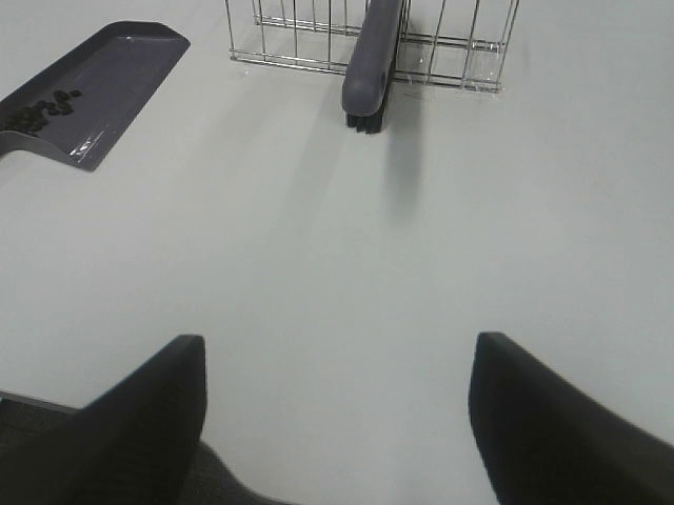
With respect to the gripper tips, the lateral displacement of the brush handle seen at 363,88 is 23 millimetres to the right.
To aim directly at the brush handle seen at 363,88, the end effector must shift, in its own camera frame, up.
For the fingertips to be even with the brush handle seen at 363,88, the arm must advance 258 millimetres.
